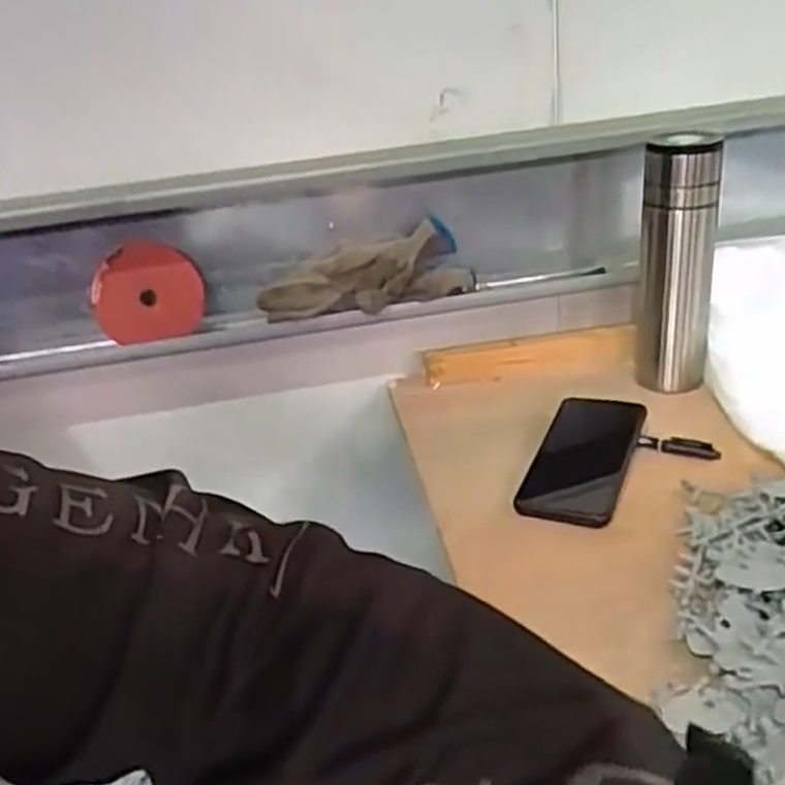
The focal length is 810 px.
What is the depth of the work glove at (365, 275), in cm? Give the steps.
Endpoints: (256, 299), (454, 253)
Real span ≈ 19.8 cm
Span in pixels = √((454 − 256)² + (299 − 253)²) = 203 px
Depth = focal length × real span / span in pixels = 810 × 19.8 / 203 = 79.0 cm
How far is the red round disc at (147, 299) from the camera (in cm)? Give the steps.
Endpoints: (89, 296), (205, 296)
Real span ≈ 11.2 cm
Span in pixels = 205 − 89 = 116 px
Depth = focal length × real span / span in pixels = 810 × 11.2 / 116 = 78.2 cm
